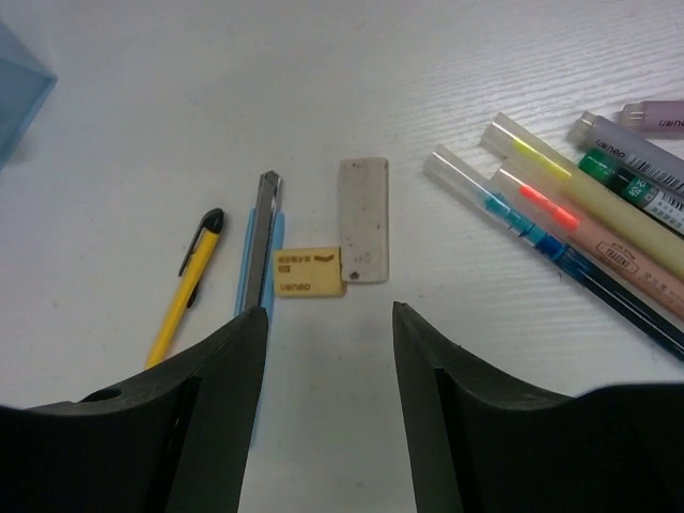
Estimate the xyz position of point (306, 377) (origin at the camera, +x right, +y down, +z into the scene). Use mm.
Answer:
(-19, 58, 208)

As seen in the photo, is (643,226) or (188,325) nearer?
(643,226)

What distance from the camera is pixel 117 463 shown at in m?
0.05

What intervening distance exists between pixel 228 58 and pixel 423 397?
19.1 centimetres

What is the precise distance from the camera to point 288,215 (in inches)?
8.06

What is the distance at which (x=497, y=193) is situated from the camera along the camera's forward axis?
17.2 cm

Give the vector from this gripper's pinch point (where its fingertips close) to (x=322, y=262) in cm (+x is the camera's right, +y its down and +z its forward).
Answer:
(-0.5, -1.8, 4.0)

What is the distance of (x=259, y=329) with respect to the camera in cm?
13.0

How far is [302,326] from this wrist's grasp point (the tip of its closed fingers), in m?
0.06

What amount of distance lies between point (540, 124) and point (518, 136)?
1.3 cm

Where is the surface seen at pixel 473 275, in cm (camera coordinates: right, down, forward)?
(5.7, 0.7, 18.4)

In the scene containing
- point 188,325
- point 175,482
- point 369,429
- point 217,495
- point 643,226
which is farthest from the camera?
point 188,325

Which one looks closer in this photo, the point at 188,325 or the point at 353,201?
the point at 353,201

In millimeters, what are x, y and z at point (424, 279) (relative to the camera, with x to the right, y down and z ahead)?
(36, 9, 190)

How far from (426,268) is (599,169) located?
7.8 centimetres

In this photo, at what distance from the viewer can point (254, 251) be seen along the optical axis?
20.4cm

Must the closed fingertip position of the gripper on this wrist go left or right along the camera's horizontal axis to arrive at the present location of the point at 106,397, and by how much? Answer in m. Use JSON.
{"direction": "left", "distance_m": 0.036}

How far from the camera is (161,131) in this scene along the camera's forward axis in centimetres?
22.0

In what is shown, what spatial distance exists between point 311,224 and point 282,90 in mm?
66

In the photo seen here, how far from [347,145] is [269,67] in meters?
0.06

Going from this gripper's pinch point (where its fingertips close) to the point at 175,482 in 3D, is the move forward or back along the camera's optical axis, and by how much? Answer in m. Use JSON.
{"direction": "back", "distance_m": 0.081}

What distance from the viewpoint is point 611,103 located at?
0.17 m

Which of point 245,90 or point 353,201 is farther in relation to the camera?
point 245,90

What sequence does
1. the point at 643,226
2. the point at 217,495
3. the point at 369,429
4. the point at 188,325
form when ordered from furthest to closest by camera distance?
the point at 188,325 → the point at 369,429 → the point at 643,226 → the point at 217,495

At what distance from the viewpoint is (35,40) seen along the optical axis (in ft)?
0.78

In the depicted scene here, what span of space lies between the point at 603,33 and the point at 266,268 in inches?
6.81

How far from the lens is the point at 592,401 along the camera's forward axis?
0.03 metres
